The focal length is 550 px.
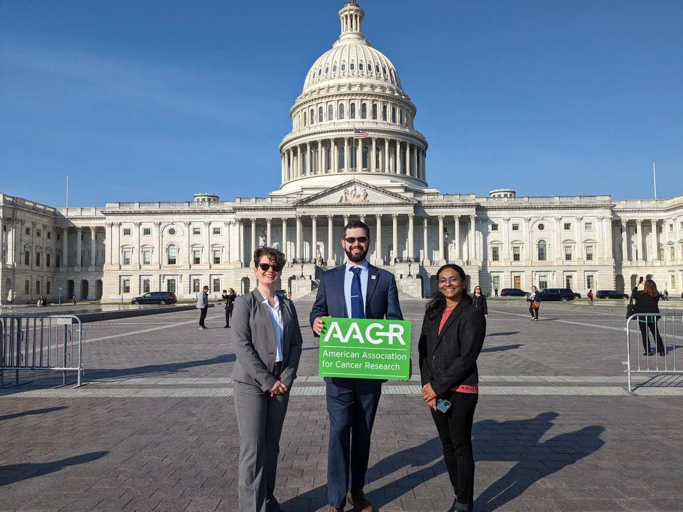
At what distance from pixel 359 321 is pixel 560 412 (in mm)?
5381

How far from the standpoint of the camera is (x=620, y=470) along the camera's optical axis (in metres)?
6.27

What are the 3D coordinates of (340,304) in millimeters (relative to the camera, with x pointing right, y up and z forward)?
(-9, -495, 5543)

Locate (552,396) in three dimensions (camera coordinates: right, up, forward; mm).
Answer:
(3941, -2633, 10195)

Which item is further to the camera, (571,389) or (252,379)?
(571,389)

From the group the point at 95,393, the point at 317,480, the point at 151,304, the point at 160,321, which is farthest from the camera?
the point at 151,304

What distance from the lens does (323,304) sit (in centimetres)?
572

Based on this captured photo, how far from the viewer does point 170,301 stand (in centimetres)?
6250

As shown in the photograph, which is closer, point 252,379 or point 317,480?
point 252,379

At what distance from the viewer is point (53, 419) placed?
874 centimetres

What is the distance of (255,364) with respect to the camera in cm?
490

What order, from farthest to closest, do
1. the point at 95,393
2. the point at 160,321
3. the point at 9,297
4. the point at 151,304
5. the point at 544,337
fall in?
the point at 9,297 → the point at 151,304 → the point at 160,321 → the point at 544,337 → the point at 95,393

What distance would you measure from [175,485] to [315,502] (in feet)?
5.08

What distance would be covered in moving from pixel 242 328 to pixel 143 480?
94.6 inches

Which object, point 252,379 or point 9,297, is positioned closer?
point 252,379

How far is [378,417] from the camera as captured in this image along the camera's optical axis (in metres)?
8.77

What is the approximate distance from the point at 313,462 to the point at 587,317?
29615mm

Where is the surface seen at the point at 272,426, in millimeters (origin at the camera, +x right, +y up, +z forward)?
(-647, -1594, 5102)

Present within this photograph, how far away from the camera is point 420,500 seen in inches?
217

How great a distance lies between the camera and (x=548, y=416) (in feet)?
28.7

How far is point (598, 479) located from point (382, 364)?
2867mm

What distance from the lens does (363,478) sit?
5.40 m

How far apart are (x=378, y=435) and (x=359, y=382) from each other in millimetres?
2721
